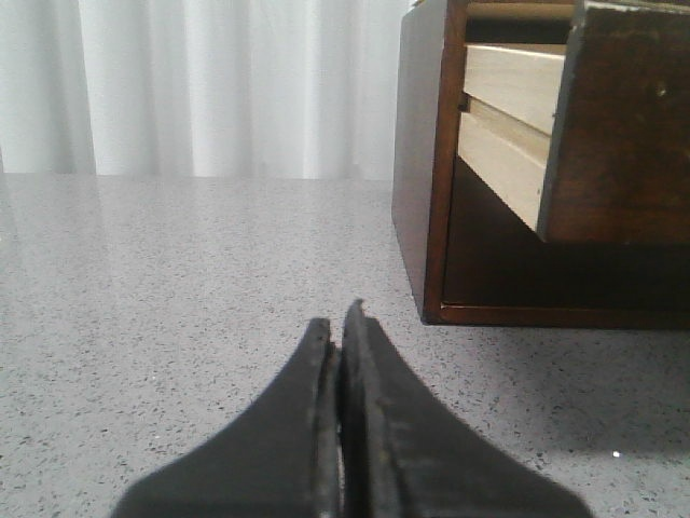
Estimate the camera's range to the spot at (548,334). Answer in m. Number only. 0.346
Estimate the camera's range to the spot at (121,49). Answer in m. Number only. 0.717
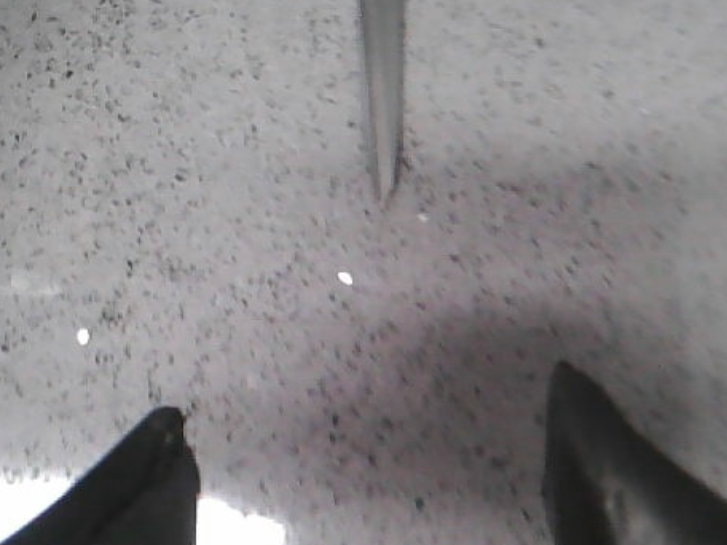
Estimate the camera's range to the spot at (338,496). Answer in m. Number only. 0.230
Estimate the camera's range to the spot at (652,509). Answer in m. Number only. 0.083
